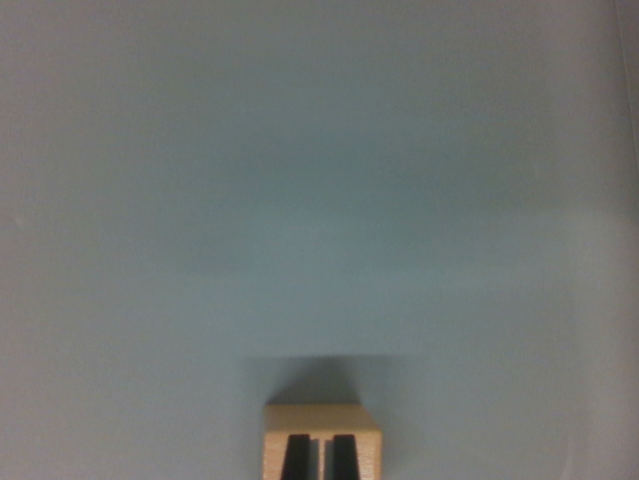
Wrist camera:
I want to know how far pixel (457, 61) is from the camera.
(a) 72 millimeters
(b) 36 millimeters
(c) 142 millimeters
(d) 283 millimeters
d
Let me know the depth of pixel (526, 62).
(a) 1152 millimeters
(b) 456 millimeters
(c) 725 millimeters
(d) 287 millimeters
d
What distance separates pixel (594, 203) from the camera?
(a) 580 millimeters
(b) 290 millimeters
b
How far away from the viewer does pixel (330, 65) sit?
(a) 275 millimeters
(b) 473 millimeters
a
